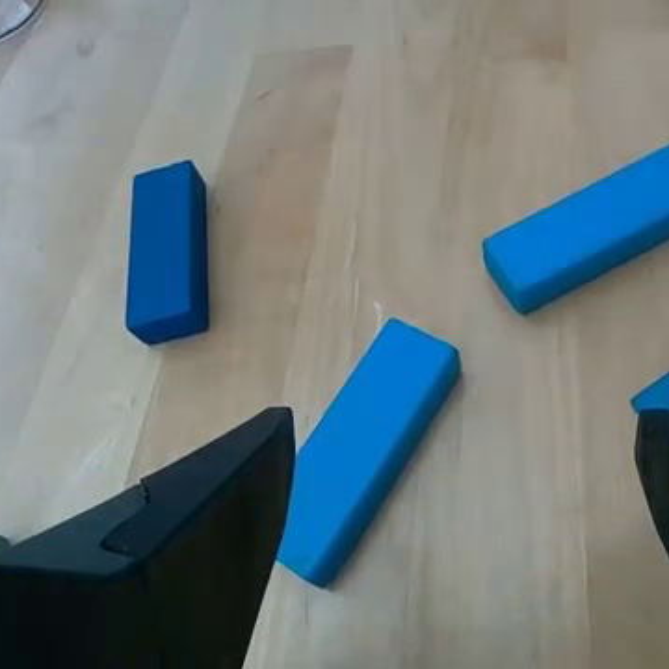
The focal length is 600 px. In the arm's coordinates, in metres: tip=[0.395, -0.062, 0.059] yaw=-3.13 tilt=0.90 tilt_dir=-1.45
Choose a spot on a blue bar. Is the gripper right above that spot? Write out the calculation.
Blue bar: pixel (376, 448)
Going straight down, the gripper lands at: (478, 531)
Offset right in the image ≈ -0.026 m
Offset up in the image ≈ 0.020 m
Image right, in the arm's axes = (cos(yaw), sin(yaw)) = (cos(-3.13), sin(-3.13)) = (-1.000, -0.012)
Image up, in the arm's axes = (-sin(yaw), cos(yaw)) = (0.012, -1.000)
Move = offset right × image right + offset up × image up = -0.026 × (-1.000, -0.012) + 0.020 × (0.012, -1.000) = (0.026, -0.020) m
New position = tip + move = (0.395, -0.062) + (0.026, -0.020) = (0.421, -0.082) m
Length of the move = √(0.026² + (-0.020)²) = 0.033 m
Lined up (within 0.02 m)? 0.033 ≥ 0.02, so no
